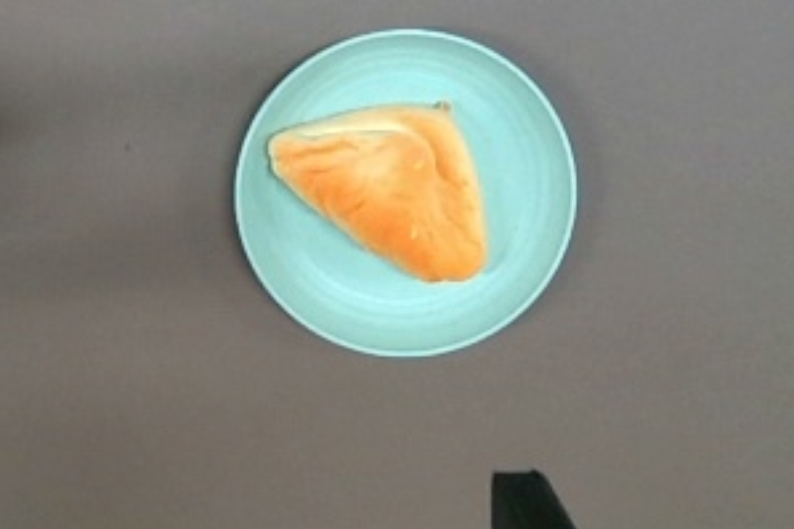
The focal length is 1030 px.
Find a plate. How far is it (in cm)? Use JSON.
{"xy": [362, 304], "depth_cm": 62.2}
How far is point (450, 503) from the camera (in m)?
0.659
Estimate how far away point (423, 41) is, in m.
0.594
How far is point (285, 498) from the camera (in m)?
0.665
